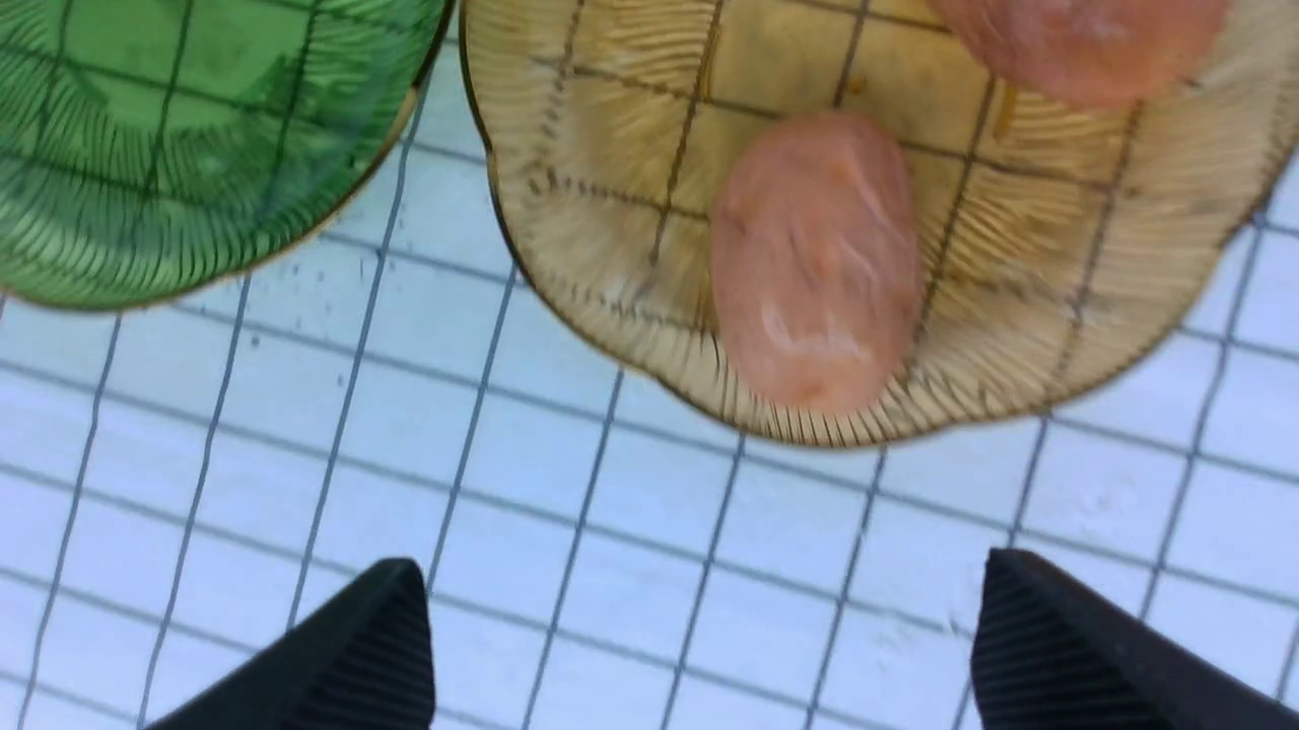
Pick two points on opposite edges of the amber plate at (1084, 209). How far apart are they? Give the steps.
Real span ≈ 22.9 cm
Opposite edges: (501, 223), (1241, 223)
Span in the image = 1241 − 501 = 740 px
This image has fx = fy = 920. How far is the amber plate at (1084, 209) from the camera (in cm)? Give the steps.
Depth = focal length × real span ÷ span in the image = 920 × 22.9 ÷ 740 = 28.5 cm
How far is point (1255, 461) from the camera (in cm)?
31.2
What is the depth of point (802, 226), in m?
0.267
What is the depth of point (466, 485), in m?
0.346
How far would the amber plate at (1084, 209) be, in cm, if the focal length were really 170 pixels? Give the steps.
Depth = focal length × real span ÷ span in the image = 170 × 22.9 ÷ 740 = 5.3 cm
